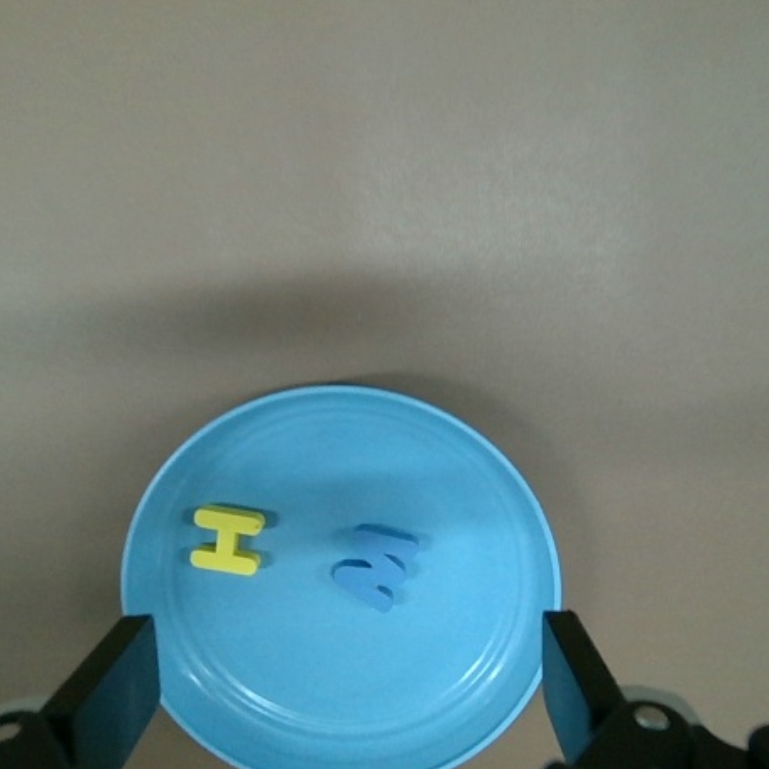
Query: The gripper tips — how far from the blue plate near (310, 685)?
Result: 0.180 m.
